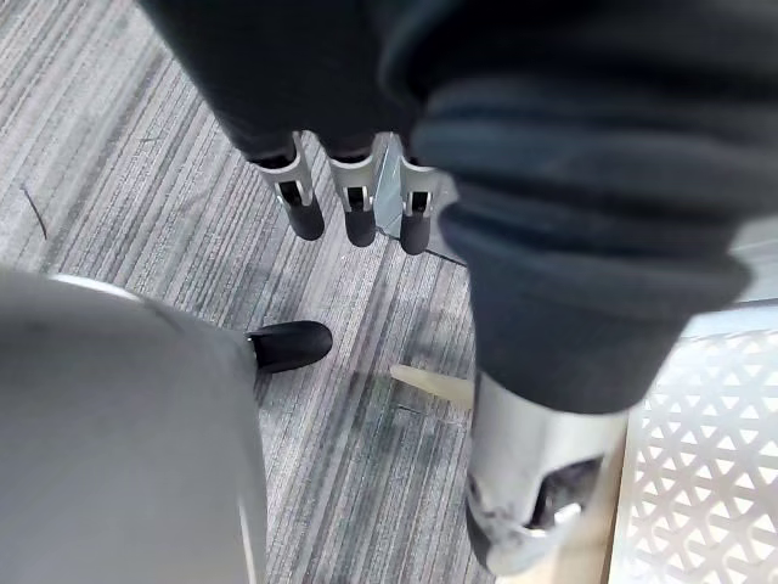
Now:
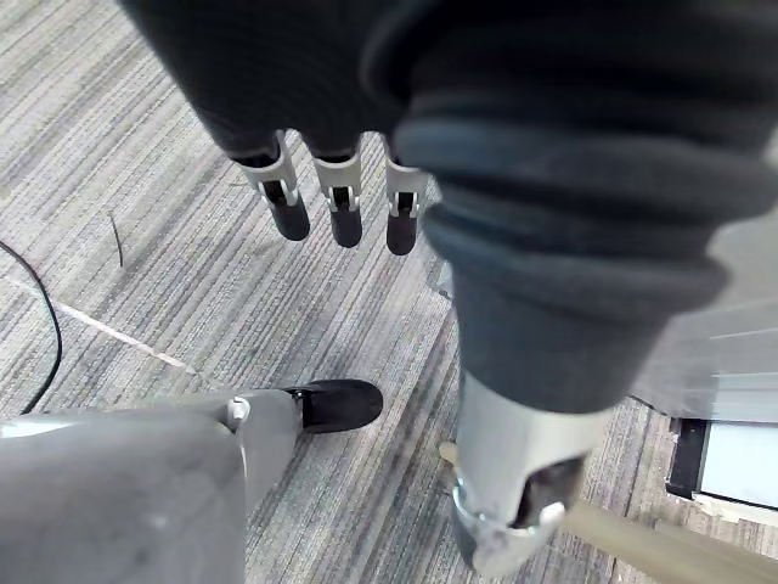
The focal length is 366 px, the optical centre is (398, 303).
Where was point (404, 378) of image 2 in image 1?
[350, 314]
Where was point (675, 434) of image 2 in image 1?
hidden
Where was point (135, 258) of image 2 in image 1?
[59, 229]
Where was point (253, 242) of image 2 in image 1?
[177, 199]
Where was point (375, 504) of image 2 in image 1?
[337, 424]
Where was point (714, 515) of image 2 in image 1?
hidden
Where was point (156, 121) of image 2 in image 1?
[50, 80]
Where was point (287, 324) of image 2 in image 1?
[227, 276]
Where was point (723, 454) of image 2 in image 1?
hidden
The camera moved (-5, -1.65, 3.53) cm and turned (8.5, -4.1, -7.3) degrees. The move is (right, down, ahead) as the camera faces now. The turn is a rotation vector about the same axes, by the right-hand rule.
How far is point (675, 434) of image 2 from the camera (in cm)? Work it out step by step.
Match in image 1: hidden, so can't triangulate
Depth by eye ≈ 63.4 cm
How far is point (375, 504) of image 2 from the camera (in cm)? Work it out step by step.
Match in image 1: (337, 424)
Lens distortion: small
Corrected for the turn = (337, 424) rotated by (-8.5, 4.1, 7.3) degrees = (342, 478)
Parallax in x = 342 − 375 = -33 px
Pixels from centre = 342 − 398 = -56 px
Depth = (focal length × move right − pixels from centre × move ahead) ÷ parallax = (366 × (-5) − (-56) × 3.53) ÷ (-33) = (-1830 − (-197.68)) ÷ (-33) = -1632.32 ÷ (-33) = 49.5 cm
